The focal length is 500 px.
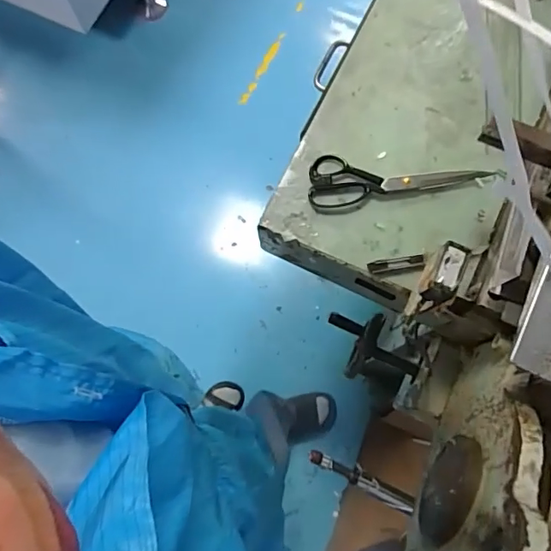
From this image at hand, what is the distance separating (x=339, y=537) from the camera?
1.426 meters

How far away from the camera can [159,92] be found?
5.816ft

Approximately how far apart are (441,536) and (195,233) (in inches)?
49.62

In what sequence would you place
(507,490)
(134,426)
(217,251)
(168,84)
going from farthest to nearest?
(168,84) > (217,251) > (507,490) > (134,426)

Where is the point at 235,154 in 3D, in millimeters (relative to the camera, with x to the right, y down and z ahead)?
(-138, -421, 1733)

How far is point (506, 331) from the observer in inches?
23.74

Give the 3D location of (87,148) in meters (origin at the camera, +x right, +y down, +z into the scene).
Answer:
(-0.652, -0.441, 1.730)

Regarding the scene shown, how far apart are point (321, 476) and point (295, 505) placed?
4.24 inches

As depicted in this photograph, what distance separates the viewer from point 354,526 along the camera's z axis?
4.708ft

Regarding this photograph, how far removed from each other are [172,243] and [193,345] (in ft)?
1.137

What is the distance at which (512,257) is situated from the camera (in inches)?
23.00

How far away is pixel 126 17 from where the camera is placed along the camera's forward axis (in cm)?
172.4

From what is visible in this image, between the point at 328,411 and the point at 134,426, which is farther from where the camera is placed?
the point at 328,411

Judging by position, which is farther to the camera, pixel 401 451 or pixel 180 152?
pixel 180 152

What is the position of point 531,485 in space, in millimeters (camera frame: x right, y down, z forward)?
(233, 191, 453)

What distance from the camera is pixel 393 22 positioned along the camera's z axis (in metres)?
0.761

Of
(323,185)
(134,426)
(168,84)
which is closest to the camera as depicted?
(134,426)

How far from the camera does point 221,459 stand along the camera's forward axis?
0.558 metres

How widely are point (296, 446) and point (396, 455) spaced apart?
0.283 meters

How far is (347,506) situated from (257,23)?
1673 mm

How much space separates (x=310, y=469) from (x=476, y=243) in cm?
97.5

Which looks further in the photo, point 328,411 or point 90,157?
point 90,157

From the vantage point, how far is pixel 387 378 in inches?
56.65
